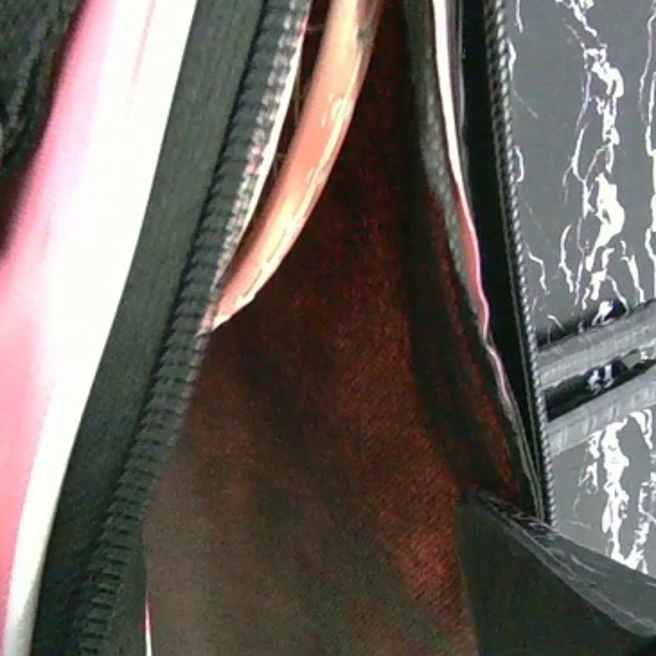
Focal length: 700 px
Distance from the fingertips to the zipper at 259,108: 9.3 cm.
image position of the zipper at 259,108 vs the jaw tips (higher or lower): Higher.
